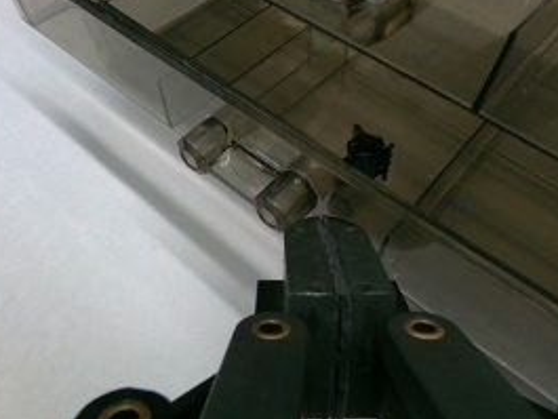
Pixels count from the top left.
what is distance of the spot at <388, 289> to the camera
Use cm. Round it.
Roughly 8 centimetres.

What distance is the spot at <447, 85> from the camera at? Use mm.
93 millimetres.

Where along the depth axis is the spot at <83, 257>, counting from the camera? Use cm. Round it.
Maybe 16 centimetres.

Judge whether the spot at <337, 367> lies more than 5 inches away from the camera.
no

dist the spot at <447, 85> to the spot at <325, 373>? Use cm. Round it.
Estimated: 6 centimetres.

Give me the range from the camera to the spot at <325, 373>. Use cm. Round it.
About 8 centimetres.

